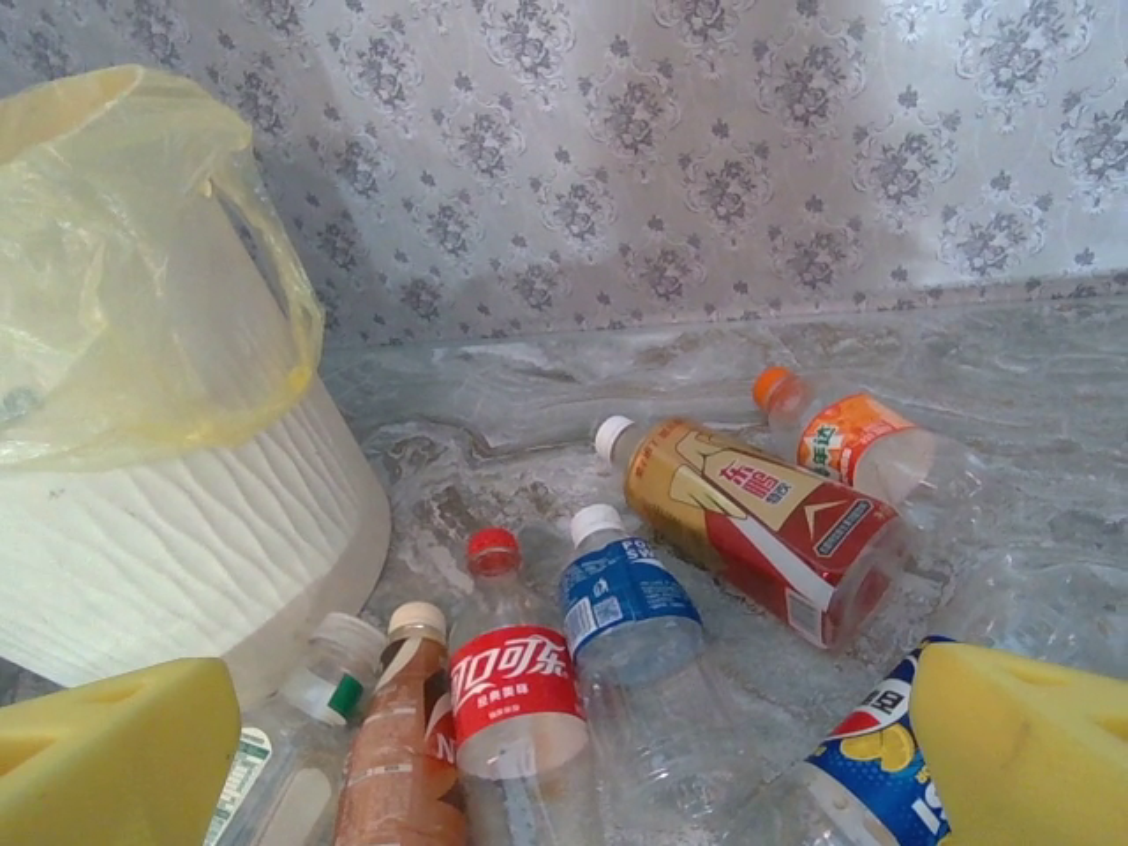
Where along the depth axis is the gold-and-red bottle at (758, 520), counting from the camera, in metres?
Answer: Approx. 0.331 m
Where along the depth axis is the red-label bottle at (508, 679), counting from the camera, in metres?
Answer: Approx. 0.311 m
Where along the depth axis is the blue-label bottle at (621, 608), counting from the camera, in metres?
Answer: Approx. 0.320 m
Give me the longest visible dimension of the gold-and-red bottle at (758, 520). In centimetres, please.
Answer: Approx. 17.9 cm
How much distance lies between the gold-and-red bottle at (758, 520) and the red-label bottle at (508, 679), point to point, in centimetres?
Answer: Approx. 13.9 cm
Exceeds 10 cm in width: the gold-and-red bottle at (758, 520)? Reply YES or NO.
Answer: NO
